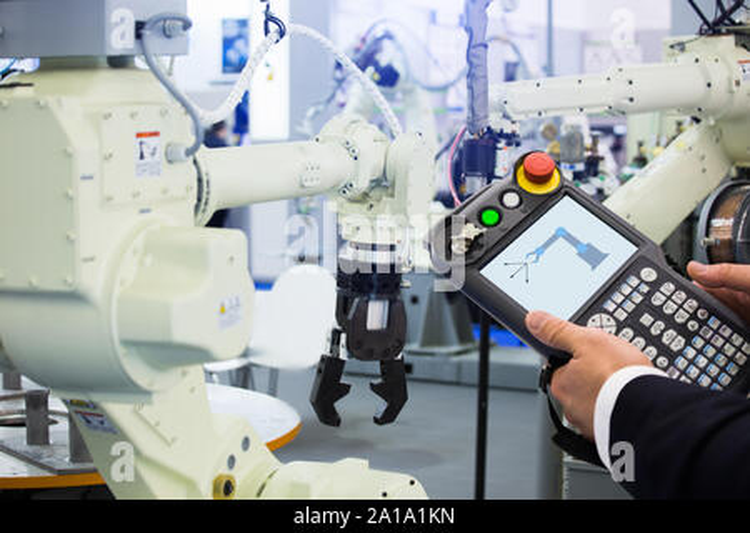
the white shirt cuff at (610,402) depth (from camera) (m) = 1.3
